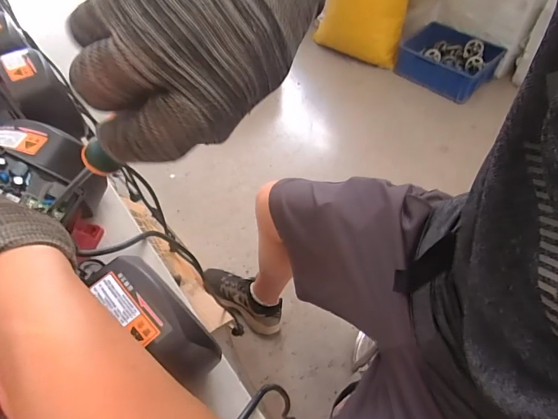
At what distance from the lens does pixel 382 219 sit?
0.558m

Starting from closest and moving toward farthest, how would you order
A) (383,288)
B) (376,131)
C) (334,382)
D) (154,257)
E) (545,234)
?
1. (545,234)
2. (154,257)
3. (383,288)
4. (334,382)
5. (376,131)

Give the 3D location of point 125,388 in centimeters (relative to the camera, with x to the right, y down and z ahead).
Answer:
(-6.8, 8.0, 15.8)

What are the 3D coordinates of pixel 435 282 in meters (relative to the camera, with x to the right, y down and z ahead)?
(0.195, 0.091, 0.437)

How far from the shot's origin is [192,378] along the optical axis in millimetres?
272

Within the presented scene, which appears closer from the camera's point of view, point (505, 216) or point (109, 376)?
point (109, 376)

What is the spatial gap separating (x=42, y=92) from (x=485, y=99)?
1627mm

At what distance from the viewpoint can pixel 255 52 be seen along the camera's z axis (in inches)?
6.63

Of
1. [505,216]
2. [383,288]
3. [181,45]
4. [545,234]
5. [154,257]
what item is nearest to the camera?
[181,45]

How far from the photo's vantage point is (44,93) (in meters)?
0.447

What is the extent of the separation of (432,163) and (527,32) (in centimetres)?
67.8

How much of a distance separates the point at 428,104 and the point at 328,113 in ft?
1.459

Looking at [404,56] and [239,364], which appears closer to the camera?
[239,364]

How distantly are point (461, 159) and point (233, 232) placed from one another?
92.8 centimetres

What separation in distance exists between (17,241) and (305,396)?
0.929m

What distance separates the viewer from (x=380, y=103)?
59.47 inches

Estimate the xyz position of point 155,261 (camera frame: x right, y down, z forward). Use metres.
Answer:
(-0.144, 0.061, 0.413)

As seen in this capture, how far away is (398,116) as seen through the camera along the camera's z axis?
1.488 m

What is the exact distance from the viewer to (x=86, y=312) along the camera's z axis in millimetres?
189

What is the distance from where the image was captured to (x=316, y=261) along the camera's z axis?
2.046 feet

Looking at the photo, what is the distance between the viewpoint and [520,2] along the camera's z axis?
4.429 feet

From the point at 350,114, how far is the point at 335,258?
1039mm

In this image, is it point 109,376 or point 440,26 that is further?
point 440,26
